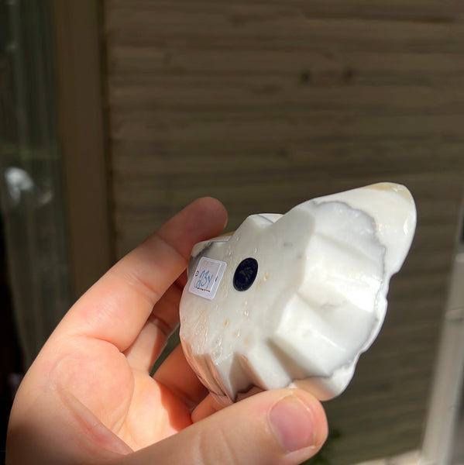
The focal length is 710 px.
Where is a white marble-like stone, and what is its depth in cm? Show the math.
Pixel: (294, 292)
Endpoints: (194, 369), (413, 201)
Apparent size = √((413 - 194)² + (369 - 201)²) = 276 px
Actual size ≈ 9.0 cm
Depth = focal length · actual size / apparent size = 710 · 9.0 / 276 = 23.2 cm
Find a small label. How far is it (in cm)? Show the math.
Pixel: (207, 277)
Endpoints: (199, 295), (215, 260)
Apparent size = √((215 - 199)² + (295 - 260)²) = 38 px
Actual size ≈ 1.4 cm
Depth = focal length · actual size / apparent size = 710 · 1.4 / 38 = 26.2 cm
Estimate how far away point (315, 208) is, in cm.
23.9
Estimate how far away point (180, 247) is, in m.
0.307
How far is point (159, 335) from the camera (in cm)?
32.2
